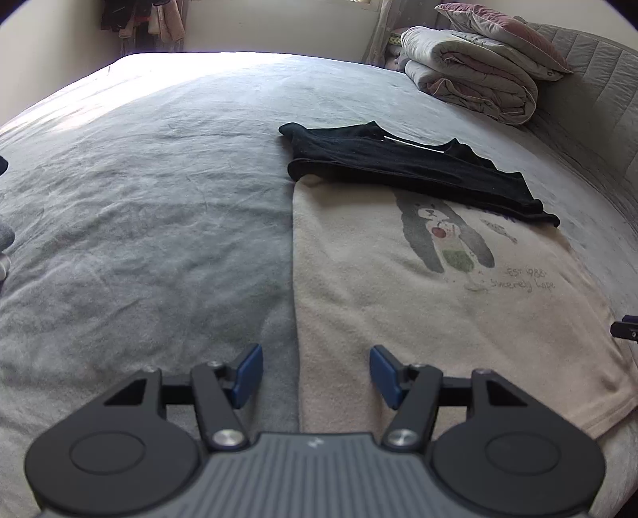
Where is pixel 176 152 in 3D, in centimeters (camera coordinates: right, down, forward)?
(-16.6, -15.4, 30.8)

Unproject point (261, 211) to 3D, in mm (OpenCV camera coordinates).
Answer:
(-45, -59, 247)

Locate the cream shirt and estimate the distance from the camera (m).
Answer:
(438,303), 0.203 m

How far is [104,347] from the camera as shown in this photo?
0.143 m

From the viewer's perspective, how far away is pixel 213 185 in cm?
26.4

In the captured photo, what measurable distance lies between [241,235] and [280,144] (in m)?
0.191

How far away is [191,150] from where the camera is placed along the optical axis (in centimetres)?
31.7

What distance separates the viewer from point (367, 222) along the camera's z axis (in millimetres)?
254

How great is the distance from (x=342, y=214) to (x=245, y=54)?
125.3cm

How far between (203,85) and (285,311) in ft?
2.130

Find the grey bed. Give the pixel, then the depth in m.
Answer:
(160, 207), 0.233 m

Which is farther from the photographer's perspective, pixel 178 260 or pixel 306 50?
pixel 306 50

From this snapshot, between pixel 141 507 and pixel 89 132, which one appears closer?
pixel 141 507

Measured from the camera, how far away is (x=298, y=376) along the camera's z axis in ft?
0.513

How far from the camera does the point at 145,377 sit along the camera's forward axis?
0.083 metres

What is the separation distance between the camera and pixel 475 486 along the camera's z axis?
41 millimetres

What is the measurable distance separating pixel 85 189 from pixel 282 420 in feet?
0.993

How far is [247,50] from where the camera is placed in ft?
6.015

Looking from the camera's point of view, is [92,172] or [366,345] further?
[92,172]
